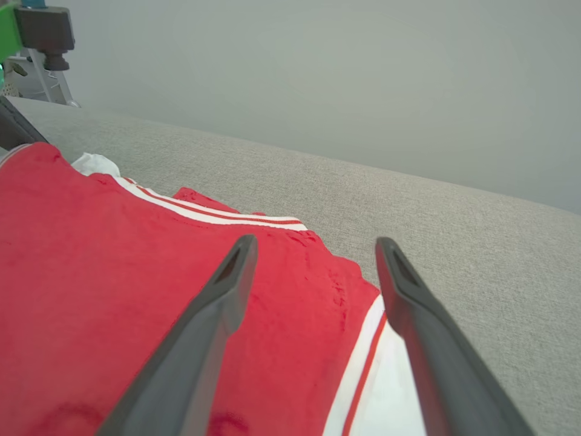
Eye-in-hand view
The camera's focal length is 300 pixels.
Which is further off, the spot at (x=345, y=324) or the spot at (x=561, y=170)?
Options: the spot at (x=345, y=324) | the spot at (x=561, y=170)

the spot at (x=561, y=170)

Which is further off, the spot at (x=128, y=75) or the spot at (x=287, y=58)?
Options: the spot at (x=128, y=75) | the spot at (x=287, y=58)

the spot at (x=128, y=75)

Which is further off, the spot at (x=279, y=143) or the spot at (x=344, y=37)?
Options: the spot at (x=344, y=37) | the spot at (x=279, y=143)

the spot at (x=279, y=143)

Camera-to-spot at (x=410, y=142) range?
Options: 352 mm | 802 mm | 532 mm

532 mm

